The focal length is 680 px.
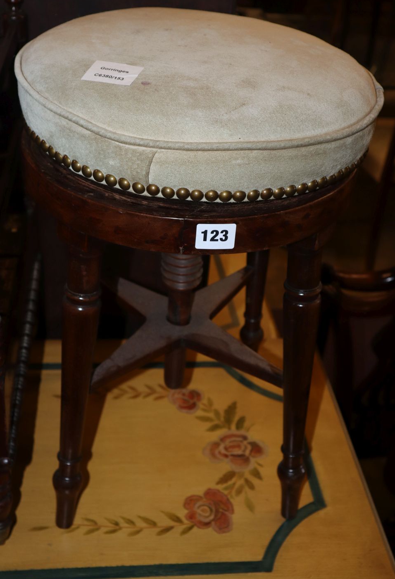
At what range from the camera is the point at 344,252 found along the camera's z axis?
1.94 metres

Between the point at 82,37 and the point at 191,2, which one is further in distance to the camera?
the point at 191,2

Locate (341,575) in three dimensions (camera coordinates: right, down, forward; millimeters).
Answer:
(161, 319, 759)

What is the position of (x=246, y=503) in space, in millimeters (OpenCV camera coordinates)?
(60, 261, 831)

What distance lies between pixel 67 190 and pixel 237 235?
15 centimetres

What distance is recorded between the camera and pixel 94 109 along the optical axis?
1.76 ft

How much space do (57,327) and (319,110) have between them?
25.3 inches

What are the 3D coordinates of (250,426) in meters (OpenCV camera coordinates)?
(0.07, 0.19, 0.94)

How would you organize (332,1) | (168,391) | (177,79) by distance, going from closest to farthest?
(177,79) → (168,391) → (332,1)

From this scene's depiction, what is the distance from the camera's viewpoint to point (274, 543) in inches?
30.9

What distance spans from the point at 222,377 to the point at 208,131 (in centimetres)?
58

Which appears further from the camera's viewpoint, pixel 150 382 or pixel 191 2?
pixel 150 382

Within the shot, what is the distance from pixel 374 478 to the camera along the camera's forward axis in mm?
1249

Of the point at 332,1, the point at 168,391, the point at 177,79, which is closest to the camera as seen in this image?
the point at 177,79

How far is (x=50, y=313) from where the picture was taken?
106cm

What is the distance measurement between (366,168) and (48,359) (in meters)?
1.36

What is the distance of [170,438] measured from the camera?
916 mm

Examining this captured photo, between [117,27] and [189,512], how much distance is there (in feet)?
1.80

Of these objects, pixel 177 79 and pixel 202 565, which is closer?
pixel 177 79

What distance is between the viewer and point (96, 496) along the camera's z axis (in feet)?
2.71

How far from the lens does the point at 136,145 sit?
514mm

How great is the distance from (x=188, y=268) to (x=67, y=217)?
0.88 ft

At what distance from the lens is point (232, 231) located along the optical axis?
0.56 meters
